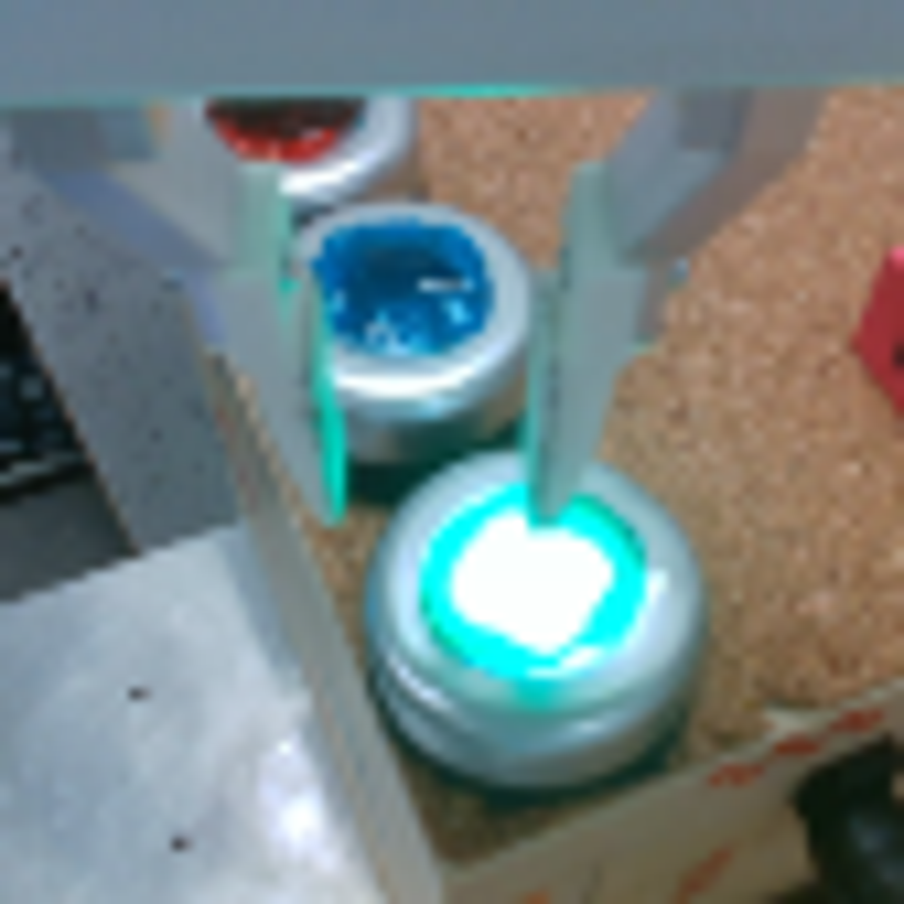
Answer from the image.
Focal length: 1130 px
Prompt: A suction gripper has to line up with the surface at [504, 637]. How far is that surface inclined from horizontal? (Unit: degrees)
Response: 5

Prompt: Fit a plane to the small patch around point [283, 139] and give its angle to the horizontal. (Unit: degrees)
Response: 15

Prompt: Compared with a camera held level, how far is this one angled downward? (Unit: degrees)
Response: 54

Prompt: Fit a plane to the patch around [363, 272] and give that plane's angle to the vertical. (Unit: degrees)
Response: 78

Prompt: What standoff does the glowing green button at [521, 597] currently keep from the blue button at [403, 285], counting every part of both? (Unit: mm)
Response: 39

